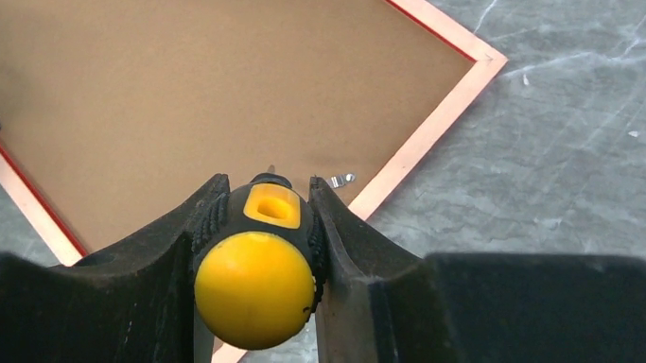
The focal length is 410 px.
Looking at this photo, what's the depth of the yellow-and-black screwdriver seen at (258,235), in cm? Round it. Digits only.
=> 9
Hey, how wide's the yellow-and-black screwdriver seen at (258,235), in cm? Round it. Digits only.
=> 3
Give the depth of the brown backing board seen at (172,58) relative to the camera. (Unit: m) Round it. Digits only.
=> 0.35
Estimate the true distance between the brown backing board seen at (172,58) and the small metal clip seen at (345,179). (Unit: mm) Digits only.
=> 176
